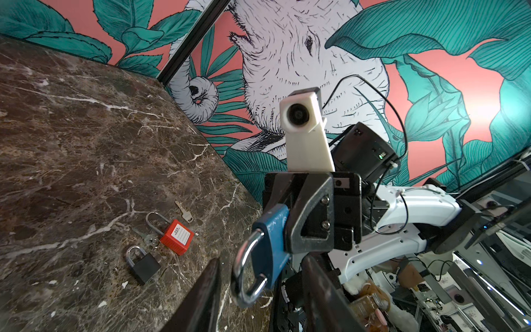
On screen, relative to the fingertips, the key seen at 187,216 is higher.
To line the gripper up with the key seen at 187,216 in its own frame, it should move 0.151m left and 0.189m down.
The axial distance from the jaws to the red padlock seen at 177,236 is 0.174m.
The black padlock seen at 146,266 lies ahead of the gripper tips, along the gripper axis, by 0.116m.
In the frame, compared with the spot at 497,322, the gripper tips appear higher.
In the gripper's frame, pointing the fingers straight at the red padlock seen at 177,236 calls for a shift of 0.139m left and 0.169m down.
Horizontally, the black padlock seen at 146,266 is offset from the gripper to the left.
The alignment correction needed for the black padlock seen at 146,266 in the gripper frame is 0.161m left and 0.161m down.
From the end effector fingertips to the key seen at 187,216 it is 0.345m.
